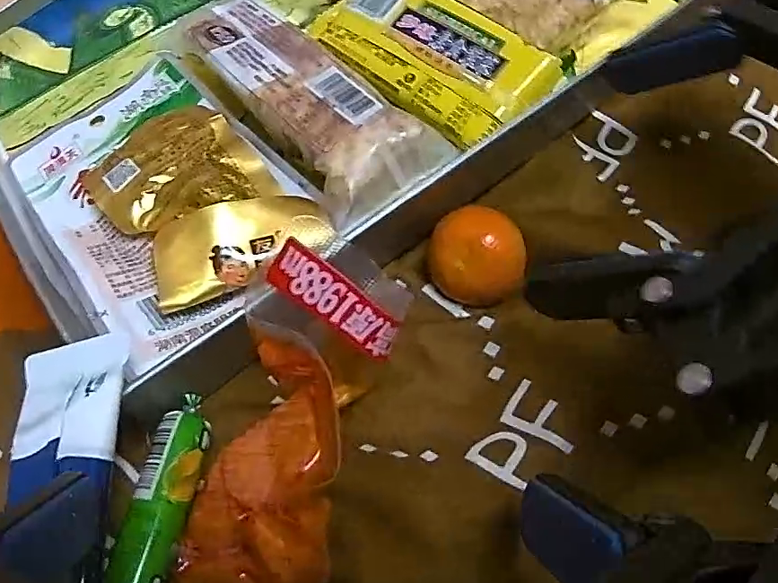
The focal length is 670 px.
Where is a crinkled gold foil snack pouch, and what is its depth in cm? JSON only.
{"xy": [213, 252], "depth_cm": 22.0}
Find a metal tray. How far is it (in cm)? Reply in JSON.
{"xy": [203, 366], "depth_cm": 20.1}
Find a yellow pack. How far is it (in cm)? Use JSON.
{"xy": [457, 70], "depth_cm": 23.3}
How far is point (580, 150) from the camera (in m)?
0.24
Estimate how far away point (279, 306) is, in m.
0.18
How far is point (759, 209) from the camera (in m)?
0.20
